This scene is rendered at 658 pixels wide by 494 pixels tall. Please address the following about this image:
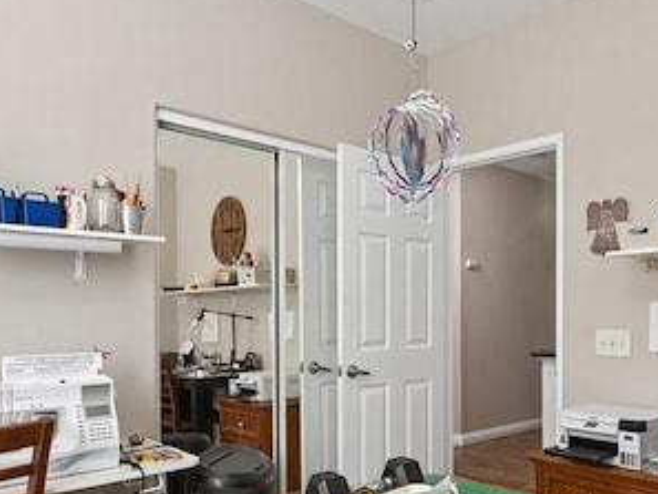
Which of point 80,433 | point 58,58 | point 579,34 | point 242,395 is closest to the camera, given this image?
point 80,433

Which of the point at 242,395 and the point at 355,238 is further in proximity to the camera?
the point at 242,395

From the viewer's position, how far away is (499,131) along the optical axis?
3452 millimetres

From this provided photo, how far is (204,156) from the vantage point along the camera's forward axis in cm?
536

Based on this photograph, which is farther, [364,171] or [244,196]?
[244,196]

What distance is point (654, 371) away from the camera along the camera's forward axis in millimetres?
2661

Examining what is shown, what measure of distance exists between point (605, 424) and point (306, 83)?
7.18 feet

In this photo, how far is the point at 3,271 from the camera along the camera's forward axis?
241 cm

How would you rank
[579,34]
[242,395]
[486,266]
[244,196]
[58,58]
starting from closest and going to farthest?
[58,58] < [579,34] < [242,395] < [244,196] < [486,266]

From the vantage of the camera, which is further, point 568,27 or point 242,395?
point 242,395

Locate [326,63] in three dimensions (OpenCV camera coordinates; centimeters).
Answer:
(1, -94, 346)

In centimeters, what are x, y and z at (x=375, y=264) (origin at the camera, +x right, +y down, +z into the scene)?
(26, 10, 329)

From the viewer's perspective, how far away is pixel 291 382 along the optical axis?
381cm

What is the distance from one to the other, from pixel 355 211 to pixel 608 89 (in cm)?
134

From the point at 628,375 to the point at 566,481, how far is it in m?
0.63

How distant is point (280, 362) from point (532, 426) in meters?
3.56

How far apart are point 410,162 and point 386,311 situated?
62.9 inches

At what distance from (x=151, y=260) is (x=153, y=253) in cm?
3

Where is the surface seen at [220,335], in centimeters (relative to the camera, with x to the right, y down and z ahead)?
(-82, 71, 501)

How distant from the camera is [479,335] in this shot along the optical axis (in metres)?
5.81

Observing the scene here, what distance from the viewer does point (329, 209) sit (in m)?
3.62

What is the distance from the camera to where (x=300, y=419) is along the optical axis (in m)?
3.60

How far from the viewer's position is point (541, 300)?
6440 mm
